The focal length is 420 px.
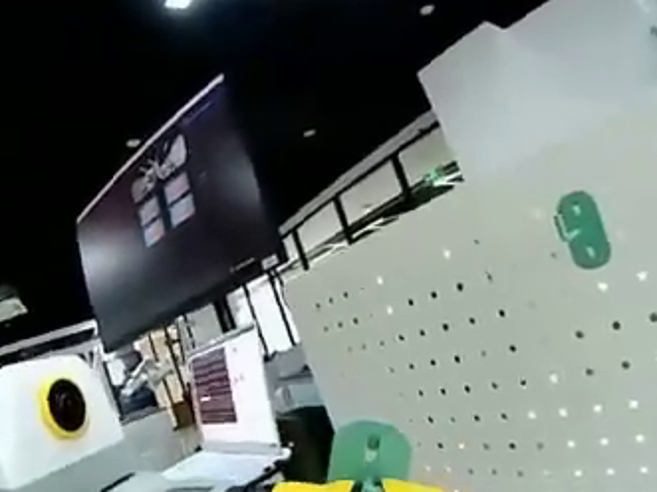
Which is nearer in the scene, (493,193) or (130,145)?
(493,193)

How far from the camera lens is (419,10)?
8.211ft

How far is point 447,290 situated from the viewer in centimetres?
29.7

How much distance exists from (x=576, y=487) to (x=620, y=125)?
243 mm

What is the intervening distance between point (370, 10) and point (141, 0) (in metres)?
1.43

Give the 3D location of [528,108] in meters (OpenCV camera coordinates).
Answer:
(1.294, -0.939, 2.441)

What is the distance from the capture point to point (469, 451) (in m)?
0.30

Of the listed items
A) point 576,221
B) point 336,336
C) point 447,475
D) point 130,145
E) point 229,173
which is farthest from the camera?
point 130,145

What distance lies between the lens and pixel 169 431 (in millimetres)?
4115

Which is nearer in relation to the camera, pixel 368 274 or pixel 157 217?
pixel 368 274

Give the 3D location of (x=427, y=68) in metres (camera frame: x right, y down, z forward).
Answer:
(0.733, -1.377, 2.958)

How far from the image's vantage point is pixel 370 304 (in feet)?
1.21

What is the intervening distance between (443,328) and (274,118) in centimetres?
329.0

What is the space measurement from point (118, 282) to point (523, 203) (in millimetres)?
852

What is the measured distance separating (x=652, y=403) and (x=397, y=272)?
0.708 ft

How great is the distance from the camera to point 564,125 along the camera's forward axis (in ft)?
7.48

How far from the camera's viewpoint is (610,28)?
1914 mm

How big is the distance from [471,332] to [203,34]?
8.420 feet

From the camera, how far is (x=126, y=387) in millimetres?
4392

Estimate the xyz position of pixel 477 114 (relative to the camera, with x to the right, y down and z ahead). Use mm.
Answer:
(1023, -945, 2717)

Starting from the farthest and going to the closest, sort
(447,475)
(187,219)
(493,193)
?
(187,219) > (447,475) > (493,193)

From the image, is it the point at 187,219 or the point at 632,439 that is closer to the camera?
the point at 632,439

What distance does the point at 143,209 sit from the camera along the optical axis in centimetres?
79.1
